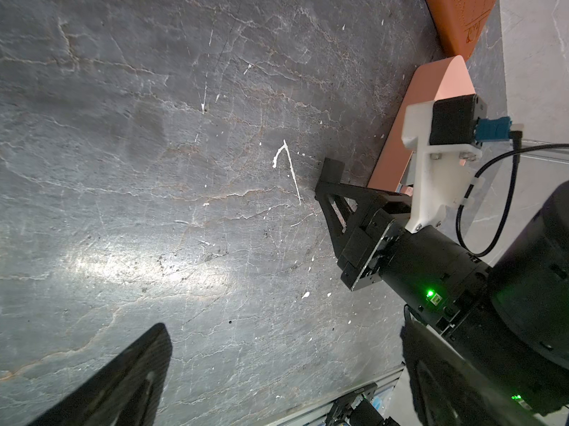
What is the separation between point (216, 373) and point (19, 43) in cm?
28.7

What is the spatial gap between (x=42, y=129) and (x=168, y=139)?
0.060 m

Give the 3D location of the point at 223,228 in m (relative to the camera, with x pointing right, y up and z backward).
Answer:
(-0.053, -0.012, -0.207)

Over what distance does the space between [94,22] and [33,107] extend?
0.167ft

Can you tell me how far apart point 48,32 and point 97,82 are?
2.4cm

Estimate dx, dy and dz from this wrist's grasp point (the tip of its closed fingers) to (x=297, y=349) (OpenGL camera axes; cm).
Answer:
(1.8, -13.6, -25.2)

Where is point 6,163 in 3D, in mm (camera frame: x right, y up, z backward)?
(-140, 23, -120)

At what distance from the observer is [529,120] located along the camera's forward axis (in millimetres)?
587

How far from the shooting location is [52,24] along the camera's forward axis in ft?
0.369

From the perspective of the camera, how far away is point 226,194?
0.197 metres

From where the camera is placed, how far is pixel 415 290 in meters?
0.172

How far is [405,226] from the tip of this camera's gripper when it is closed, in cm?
12.7

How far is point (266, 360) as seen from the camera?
1.023ft

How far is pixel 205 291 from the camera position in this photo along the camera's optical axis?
219mm

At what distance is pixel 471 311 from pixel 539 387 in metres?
0.040

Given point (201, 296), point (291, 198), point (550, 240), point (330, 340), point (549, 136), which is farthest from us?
point (549, 136)

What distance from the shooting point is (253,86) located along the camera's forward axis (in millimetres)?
179

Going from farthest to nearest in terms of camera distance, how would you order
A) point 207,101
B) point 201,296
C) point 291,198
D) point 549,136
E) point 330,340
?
point 549,136 > point 330,340 > point 291,198 > point 201,296 > point 207,101

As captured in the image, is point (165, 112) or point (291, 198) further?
point (291, 198)

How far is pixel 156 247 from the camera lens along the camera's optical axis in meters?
0.179

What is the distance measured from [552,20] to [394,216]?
1.652 feet

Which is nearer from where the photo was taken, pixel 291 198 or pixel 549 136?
pixel 291 198

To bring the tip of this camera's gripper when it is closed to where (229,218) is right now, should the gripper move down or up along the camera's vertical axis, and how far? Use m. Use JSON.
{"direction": "up", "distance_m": 0.043}

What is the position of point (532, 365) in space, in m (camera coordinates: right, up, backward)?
(0.131, -0.076, -0.128)

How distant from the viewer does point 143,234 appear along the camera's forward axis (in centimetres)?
17.1

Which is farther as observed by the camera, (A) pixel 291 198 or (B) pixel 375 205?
(A) pixel 291 198

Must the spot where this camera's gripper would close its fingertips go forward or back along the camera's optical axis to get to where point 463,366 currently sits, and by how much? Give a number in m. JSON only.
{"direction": "back", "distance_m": 0.026}
